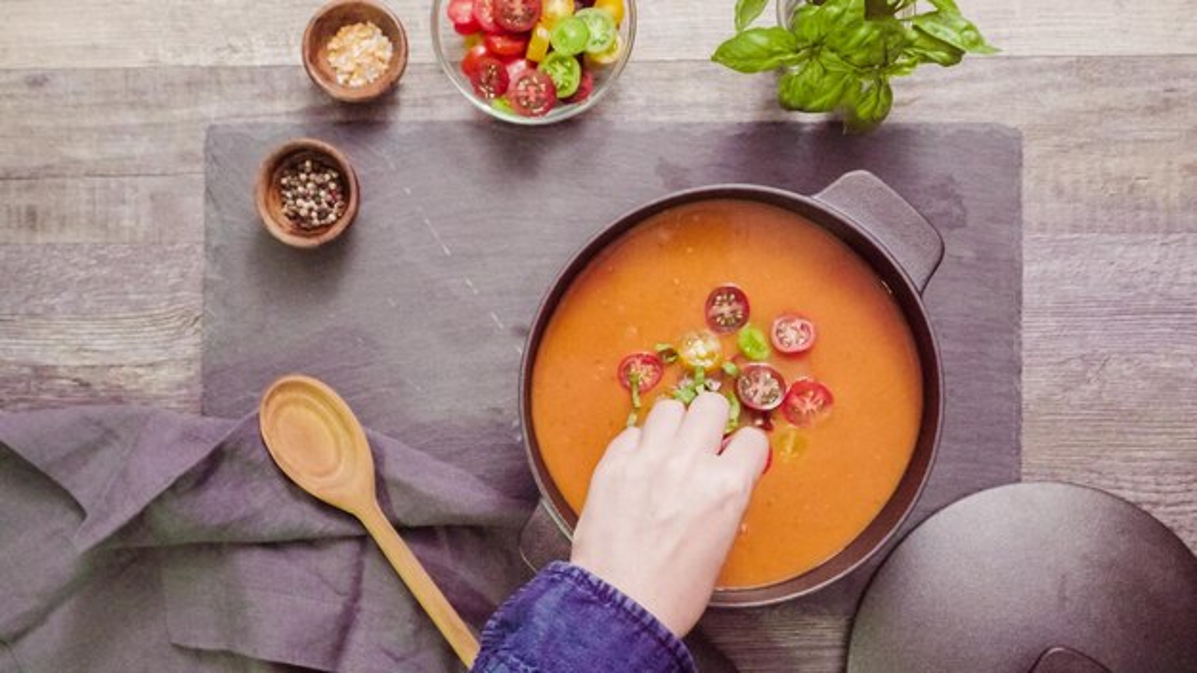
the dark slate serving board length (centimetres): 48
the cast iron pot handle at pixel x=888, y=222 len (centimetres): 7
the cast iron pot handle at pixel x=888, y=222 camera distance (centimetres): 101
distance from camera to the small wooden bowl at pixel x=276, y=197 (centimetres): 108
the small wooden bowl at pixel x=276, y=197 width (real) (centimetres): 6
breadth of the black cast iron pot (centimetres): 22
depth to the dark slate serving board (centimetres): 109
